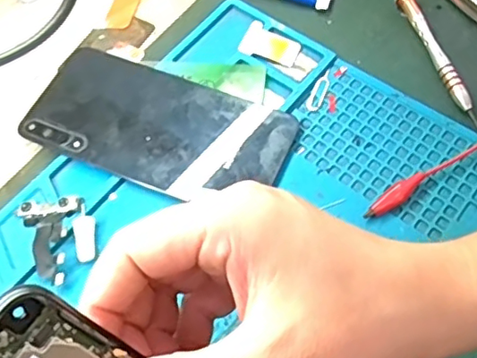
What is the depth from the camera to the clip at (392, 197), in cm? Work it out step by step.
Edge pixels: (367, 217), (423, 172)
Physical size across the view ≈ 3.9 cm
Size in pixels = √((423 - 367)² + (217 - 172)²) = 72 px
Focal length ≈ 580 px
Depth = focal length × physical size / size in pixels = 580 × 3.9 / 72 = 31.4 cm
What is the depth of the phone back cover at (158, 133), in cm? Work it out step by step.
Edge pixels: (43, 92), (279, 171)
Physical size across the view ≈ 14.7 cm
Size in pixels = √((279 - 43)² + (171 - 92)²) = 249 px
Depth = focal length × physical size / size in pixels = 580 × 14.7 / 249 = 34.2 cm
